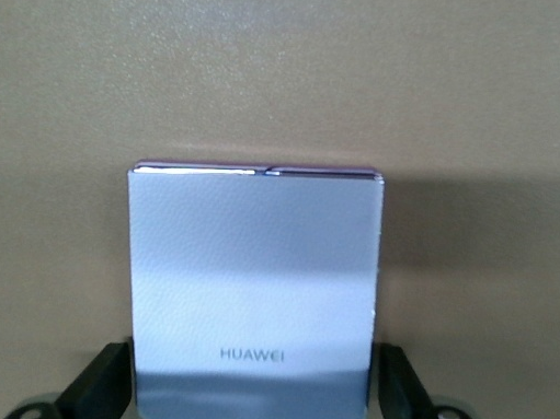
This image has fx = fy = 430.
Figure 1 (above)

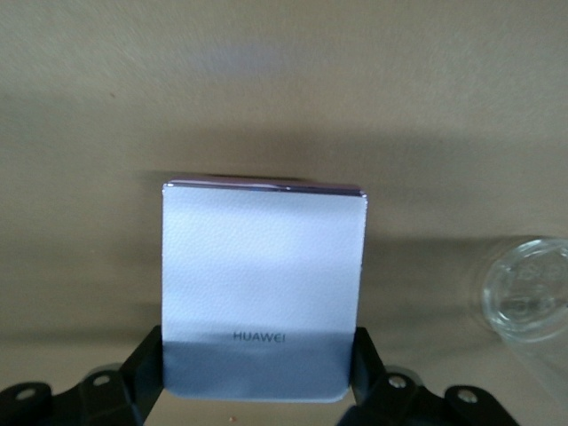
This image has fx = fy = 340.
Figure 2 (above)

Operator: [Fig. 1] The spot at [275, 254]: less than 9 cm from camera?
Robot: Nope
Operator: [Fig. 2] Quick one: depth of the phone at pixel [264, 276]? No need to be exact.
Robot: Around 13 cm
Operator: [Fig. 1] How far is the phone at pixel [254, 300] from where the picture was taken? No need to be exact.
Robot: Around 13 cm
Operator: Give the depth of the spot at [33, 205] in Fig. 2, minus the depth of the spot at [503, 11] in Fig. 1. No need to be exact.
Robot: 2 cm
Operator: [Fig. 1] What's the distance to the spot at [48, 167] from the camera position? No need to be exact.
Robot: Around 14 cm
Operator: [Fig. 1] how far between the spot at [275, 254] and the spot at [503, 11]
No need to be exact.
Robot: Around 10 cm
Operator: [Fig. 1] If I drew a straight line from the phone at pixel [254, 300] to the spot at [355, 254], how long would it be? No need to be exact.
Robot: Around 3 cm
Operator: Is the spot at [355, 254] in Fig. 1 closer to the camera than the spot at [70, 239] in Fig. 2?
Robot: Yep
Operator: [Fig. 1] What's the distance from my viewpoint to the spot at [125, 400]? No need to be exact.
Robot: Around 15 cm
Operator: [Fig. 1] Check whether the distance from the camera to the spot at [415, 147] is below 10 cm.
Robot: Nope
